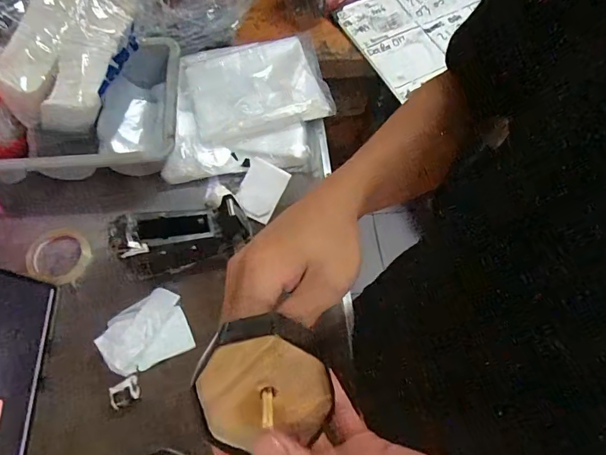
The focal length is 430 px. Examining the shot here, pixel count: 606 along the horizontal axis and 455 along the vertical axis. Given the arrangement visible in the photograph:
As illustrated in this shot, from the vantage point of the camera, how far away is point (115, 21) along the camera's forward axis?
0.69 metres

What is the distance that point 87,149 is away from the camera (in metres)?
0.77

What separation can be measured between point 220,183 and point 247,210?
0.07 meters

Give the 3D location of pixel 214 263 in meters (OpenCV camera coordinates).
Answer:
(-0.148, 0.059, 0.722)

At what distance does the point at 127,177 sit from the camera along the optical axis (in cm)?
75.6

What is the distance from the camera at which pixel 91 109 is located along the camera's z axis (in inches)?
27.34

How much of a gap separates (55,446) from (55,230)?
330 millimetres

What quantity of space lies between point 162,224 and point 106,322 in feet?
0.59

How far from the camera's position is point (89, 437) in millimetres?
603

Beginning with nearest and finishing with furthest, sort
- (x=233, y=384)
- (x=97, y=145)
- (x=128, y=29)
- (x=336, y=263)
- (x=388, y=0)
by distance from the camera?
(x=233, y=384) → (x=336, y=263) → (x=128, y=29) → (x=97, y=145) → (x=388, y=0)

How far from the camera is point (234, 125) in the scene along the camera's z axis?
31.00 inches

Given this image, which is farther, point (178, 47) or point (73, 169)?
point (178, 47)

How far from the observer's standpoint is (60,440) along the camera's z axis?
0.59m

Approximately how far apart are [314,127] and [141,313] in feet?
1.45

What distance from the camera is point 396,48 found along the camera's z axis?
91.9cm

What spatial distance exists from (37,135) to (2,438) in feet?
1.53

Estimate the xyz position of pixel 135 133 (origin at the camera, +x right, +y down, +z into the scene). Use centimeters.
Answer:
(-31.9, -17.9, 79.9)

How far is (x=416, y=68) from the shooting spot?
2.963ft

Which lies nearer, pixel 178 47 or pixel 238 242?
pixel 238 242

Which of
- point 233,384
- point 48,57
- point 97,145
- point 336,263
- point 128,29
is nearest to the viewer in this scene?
point 233,384

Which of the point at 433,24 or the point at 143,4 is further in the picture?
the point at 433,24

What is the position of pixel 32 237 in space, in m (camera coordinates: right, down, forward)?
(-0.467, 0.016, 0.736)

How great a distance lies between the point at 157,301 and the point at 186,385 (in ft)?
0.43
